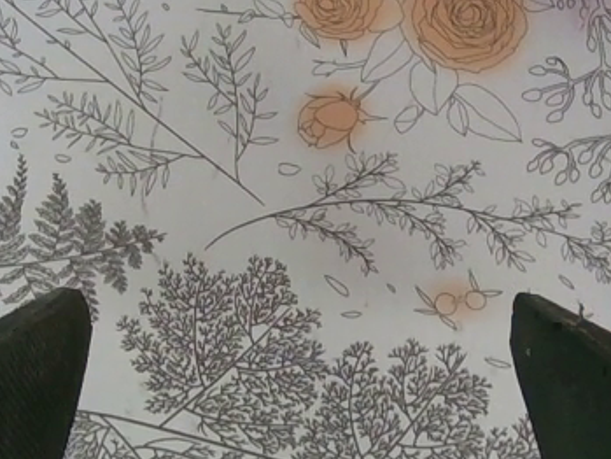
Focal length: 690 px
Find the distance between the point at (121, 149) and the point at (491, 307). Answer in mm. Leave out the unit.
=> 125
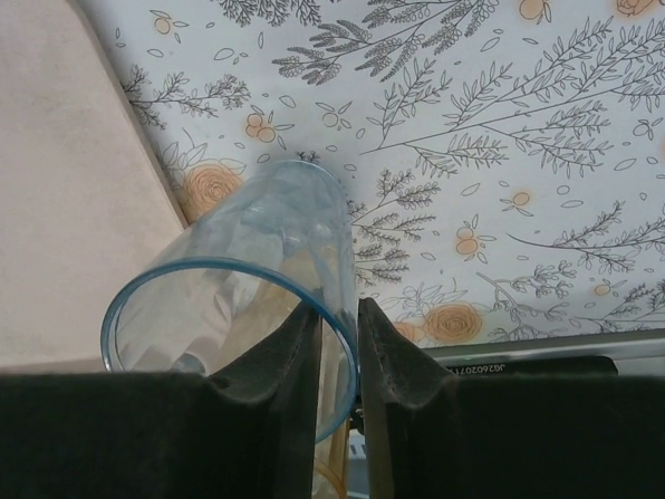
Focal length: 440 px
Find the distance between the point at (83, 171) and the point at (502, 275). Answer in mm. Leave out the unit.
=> 267
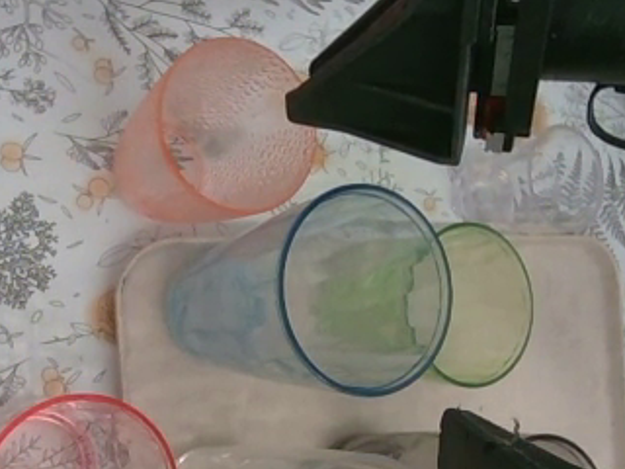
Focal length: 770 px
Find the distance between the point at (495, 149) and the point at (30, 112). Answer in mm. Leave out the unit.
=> 225
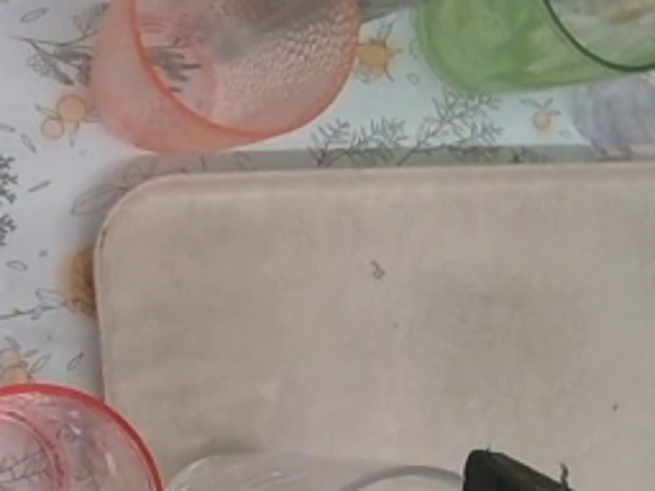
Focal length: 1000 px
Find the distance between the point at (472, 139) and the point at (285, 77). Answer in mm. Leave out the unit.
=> 136
